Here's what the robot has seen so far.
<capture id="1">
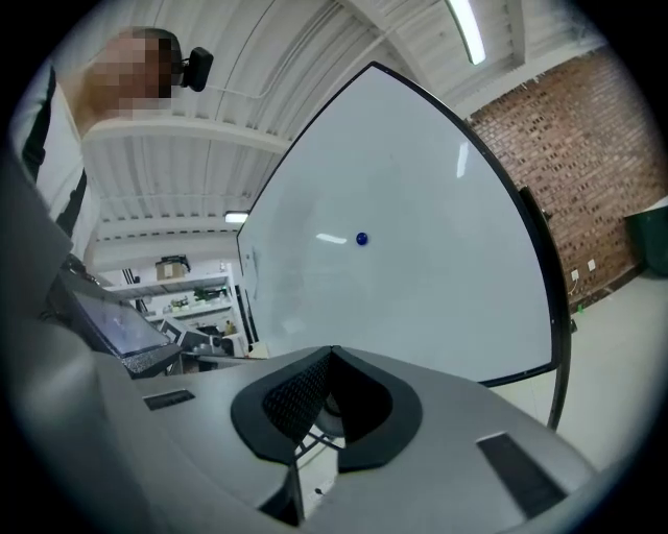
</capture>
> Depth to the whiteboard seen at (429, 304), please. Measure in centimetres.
30.6 cm
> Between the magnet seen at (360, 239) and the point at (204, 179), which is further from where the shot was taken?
The point at (204, 179)
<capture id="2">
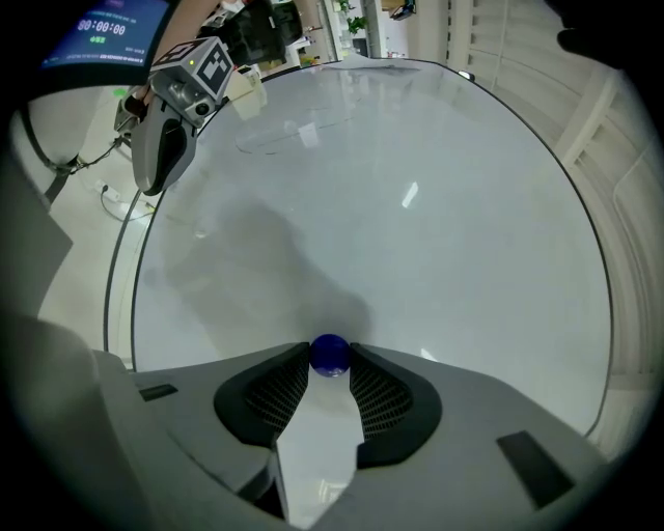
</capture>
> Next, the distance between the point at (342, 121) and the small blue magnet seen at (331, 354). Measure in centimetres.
29.2 cm
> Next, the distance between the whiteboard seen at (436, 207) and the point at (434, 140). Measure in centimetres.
11.8 cm
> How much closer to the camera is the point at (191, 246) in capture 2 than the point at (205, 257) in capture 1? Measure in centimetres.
236.9 cm
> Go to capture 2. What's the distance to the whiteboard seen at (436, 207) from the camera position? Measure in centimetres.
13.0 cm
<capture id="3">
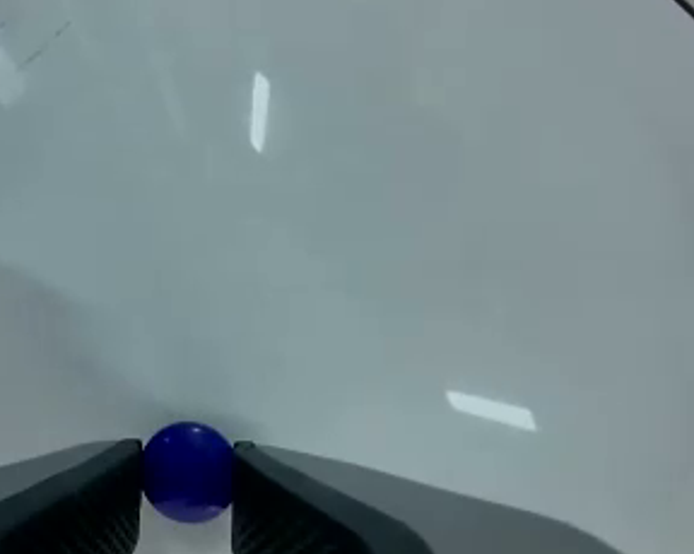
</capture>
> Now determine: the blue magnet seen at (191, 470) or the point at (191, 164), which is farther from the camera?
The point at (191, 164)
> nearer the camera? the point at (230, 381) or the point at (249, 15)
The point at (230, 381)
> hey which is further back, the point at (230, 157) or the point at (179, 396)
The point at (230, 157)
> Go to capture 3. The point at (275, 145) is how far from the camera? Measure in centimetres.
15.4 cm
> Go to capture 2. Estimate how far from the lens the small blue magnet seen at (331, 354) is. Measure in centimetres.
10.1 cm
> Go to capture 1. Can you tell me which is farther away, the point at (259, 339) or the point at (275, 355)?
The point at (259, 339)
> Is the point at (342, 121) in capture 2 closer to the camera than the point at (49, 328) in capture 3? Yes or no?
No
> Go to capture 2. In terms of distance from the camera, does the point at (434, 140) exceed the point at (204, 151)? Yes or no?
No
